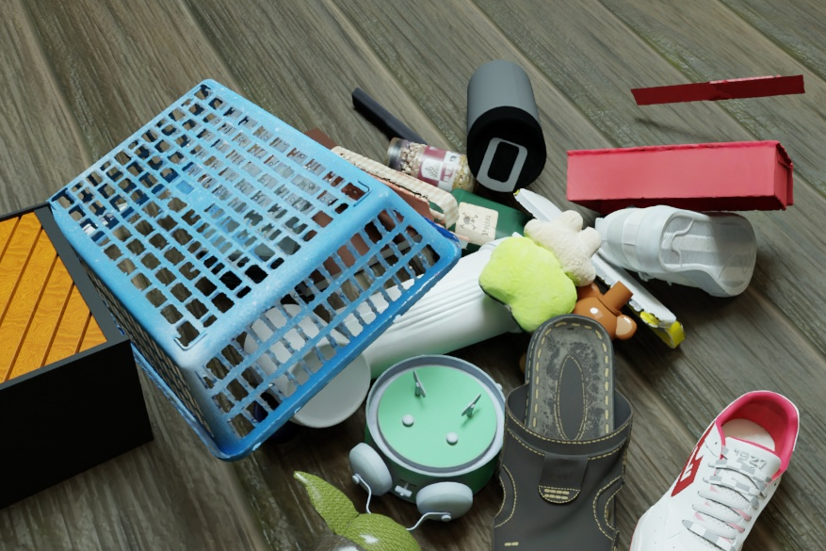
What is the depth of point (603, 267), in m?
0.87
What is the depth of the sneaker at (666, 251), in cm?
89.4
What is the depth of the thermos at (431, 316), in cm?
83.1
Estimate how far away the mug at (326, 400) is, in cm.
75.3
